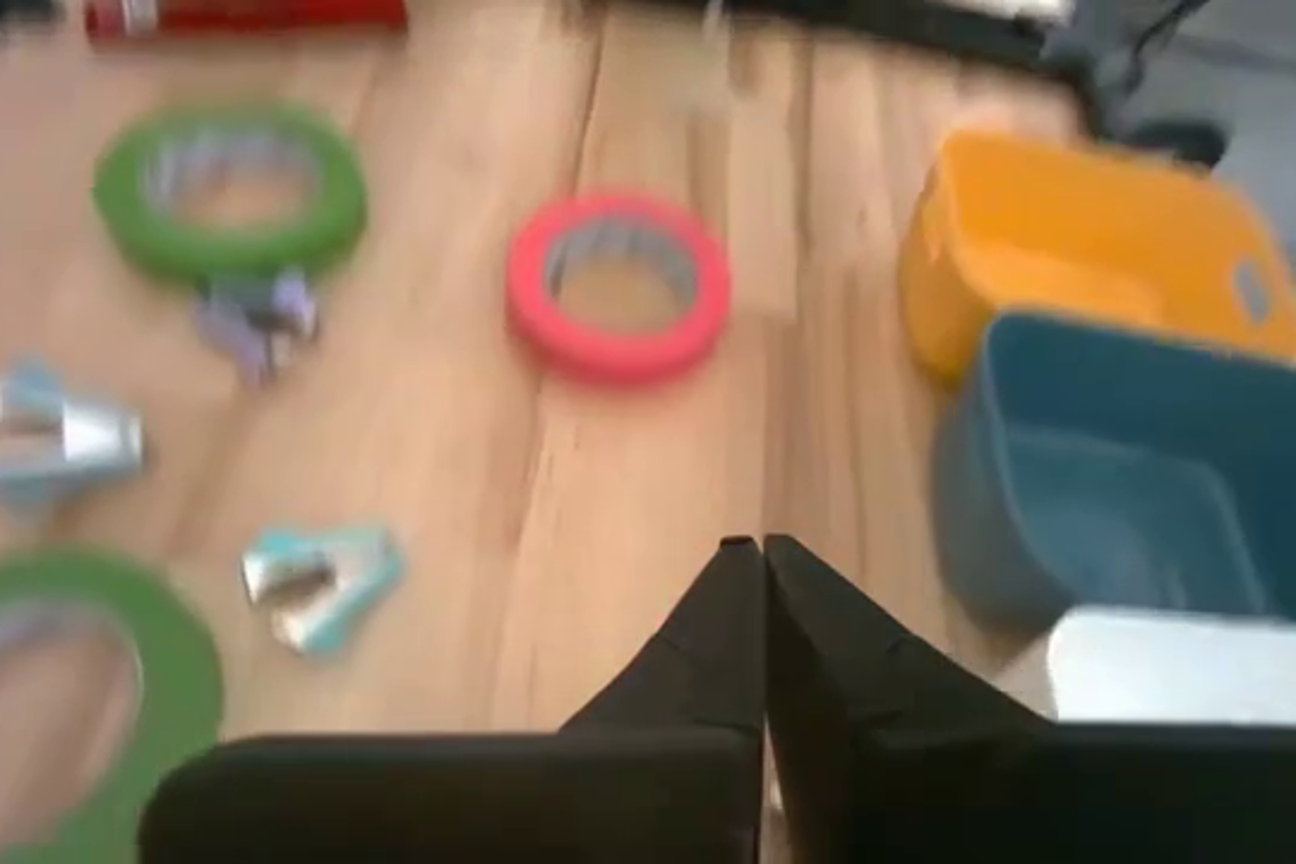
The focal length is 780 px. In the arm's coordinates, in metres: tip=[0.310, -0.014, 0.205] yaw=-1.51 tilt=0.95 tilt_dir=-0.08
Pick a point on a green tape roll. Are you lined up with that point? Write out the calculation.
Green tape roll: at (195, 140)
Spot straight below the gripper: (598, 805)
Error right in the image ≈ -0.236 m
Error up in the image ≈ 0.308 m
Image right, in the arm's axes = (cos(yaw), sin(yaw)) = (cos(-1.51), sin(-1.51)) = (0.061, -0.998)
Image up, in the arm's axes = (-sin(yaw), cos(yaw)) = (0.998, 0.061)
Move = error right × image right + error up × image up = -0.236 × (0.061, -0.998) + 0.308 × (0.998, 0.061) = (0.293, 0.254) m
New position = tip + move = (0.310, -0.014) + (0.293, 0.254) = (0.603, 0.240) m
Length of the move = √(0.293² + 0.254²) = 0.388 m
Lined up (within 0.02 m)? 0.388 ≥ 0.02, so no
